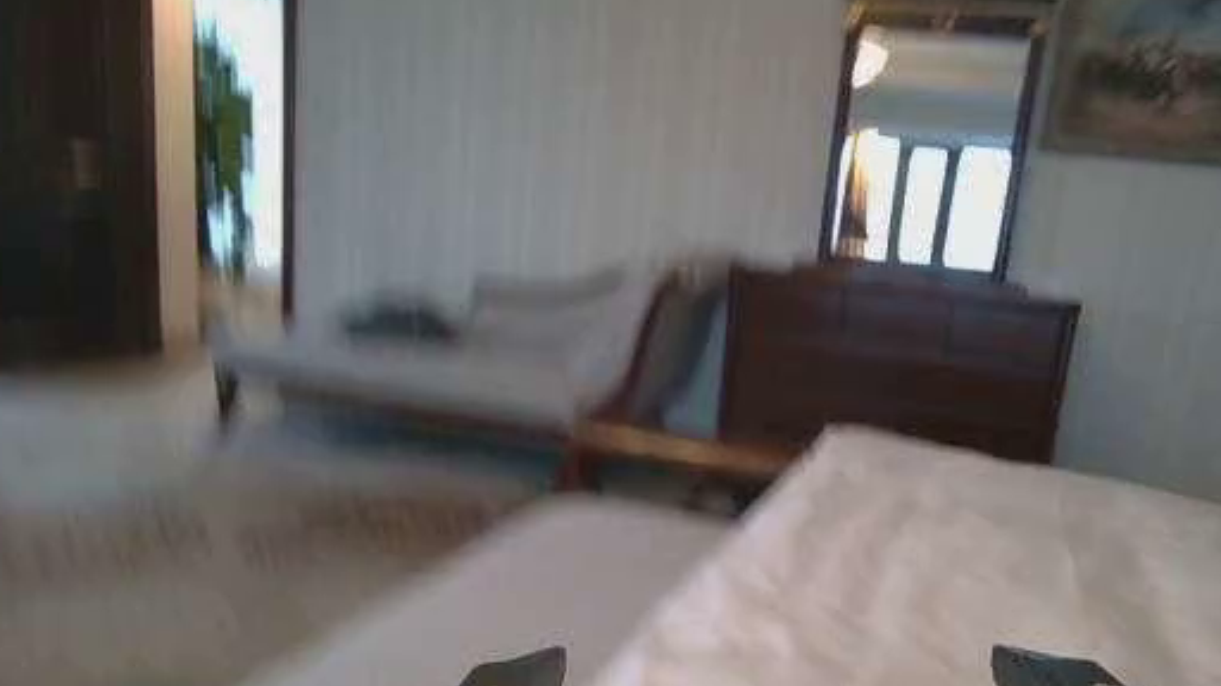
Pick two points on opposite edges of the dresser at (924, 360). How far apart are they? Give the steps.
Real size ≈ 113.2 cm
Edge pixels: (727, 347), (1066, 370)
Apparent size = √((1066 - 727)² + (370 - 347)²) = 340 px
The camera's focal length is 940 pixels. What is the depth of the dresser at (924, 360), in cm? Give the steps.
Depth = focal length · real size / apparent size = 940 · 113.2 / 340 = 313.0 cm
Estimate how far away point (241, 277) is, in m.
5.054
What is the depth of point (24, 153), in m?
3.825
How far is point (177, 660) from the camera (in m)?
1.923
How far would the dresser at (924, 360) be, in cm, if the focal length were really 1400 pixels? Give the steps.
Depth = focal length · real size / apparent size = 1400 · 113.2 / 340 = 466.1 cm
